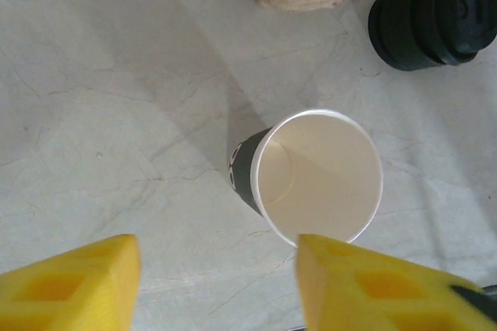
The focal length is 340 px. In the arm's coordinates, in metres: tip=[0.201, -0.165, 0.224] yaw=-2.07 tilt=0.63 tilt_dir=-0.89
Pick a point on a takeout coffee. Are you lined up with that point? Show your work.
Takeout coffee: at (316, 175)
Spot straight below the gripper: (150, 193)
Offset right in the image ~ 0.132 m
Offset up in the image ~ 0.015 m
Image right, in the arm's axes = (cos(yaw), sin(yaw)) = (cos(-2.07), sin(-2.07)) = (-0.479, -0.878)
Image up, in the arm's axes = (-sin(yaw), cos(yaw)) = (0.878, -0.479)
Move = offset right * image right + offset up * image up = 0.132 * (-0.479, -0.878) + 0.015 * (0.878, -0.479) = (-0.050, -0.123) m
Target = tip + move = (0.201, -0.165) + (-0.050, -0.123) = (0.151, -0.288) m
Distance to move = sqrt((-0.050)**2 + (-0.123)**2) = 0.133 m
Lined up (within 0.02 m)? 0.133 >= 0.02, so no
